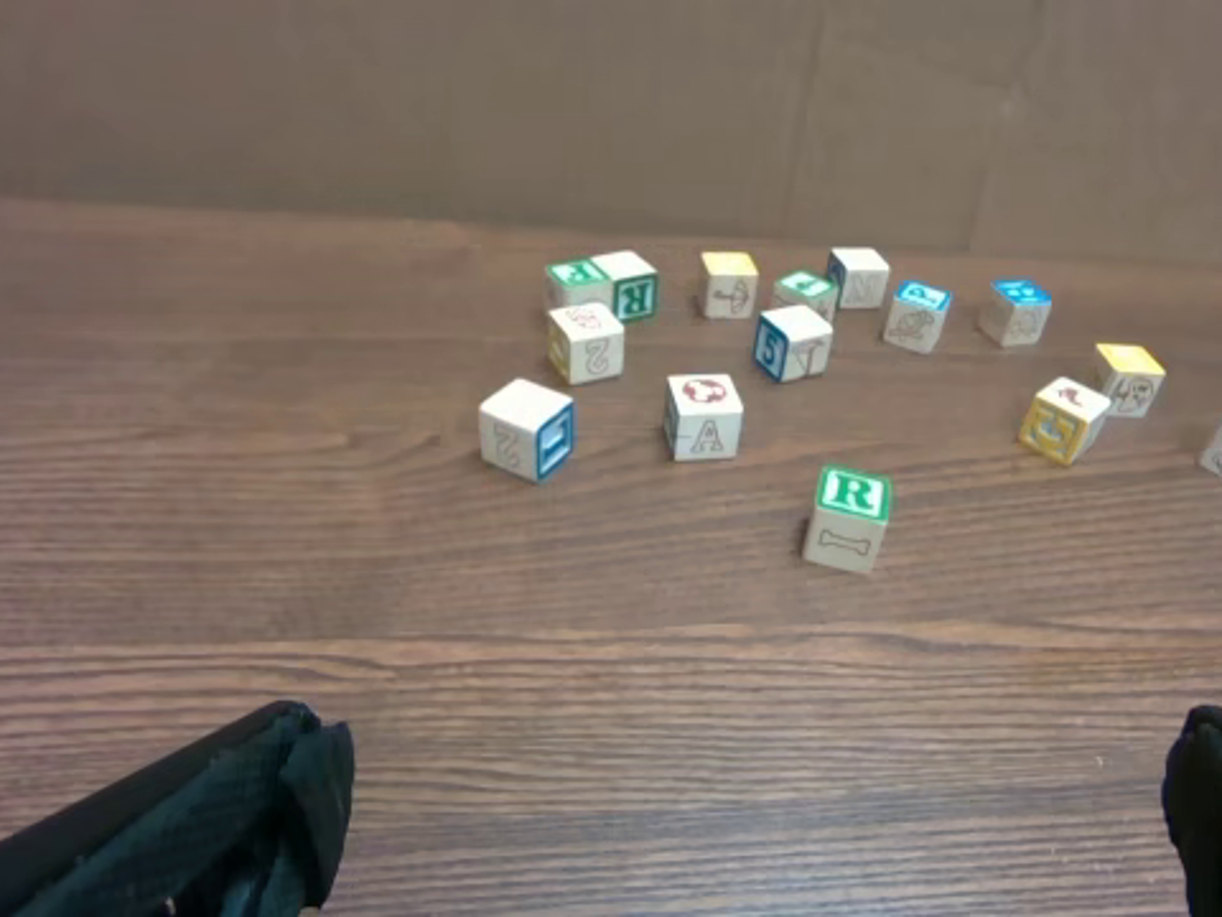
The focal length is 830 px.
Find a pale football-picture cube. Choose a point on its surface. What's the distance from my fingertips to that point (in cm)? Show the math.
Where the fingertips would meet: pixel (720, 753), depth: about 9.5 cm
Pale football-picture cube: pixel (701, 406), depth: about 37.9 cm
Forward = object depth - fingertip depth = 37.9 - 9.5 = 28.4 cm
Right of the fingertips: about -1.2 cm
Down from the fingertips: about -5.8 cm
Straight-line distance = sqrt(forward^2 + right^2 + down^2) = sqrt(28.4^2 + (-1.2)^2 + (-5.8)^2) = 29.0 cm
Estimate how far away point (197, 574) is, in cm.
30.4
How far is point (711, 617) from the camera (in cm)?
31.7
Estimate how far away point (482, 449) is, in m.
0.371
